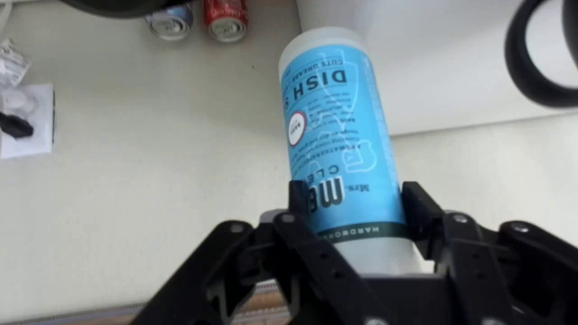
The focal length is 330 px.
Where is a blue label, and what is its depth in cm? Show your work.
Position in the image: (337, 136)
Edge pixels: (289, 155), (388, 136)
Apparent span = sqrt((388 - 289)^2 + (155 - 136)^2) = 101 px
Actual span: about 5.2 cm
Distance = focal length * actual span / apparent span = 330 * 5.2 / 101 = 17.0 cm
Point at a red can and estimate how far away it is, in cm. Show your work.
Position in the image: (229, 32)
Edge pixels: (204, 21), (248, 21)
Apparent span = 248 - 204 = 44 px
Actual span: about 6.1 cm
Distance = focal length * actual span / apparent span = 330 * 6.1 / 44 = 45.7 cm
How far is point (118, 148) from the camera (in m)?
0.454
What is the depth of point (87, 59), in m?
0.491
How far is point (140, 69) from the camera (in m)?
0.489
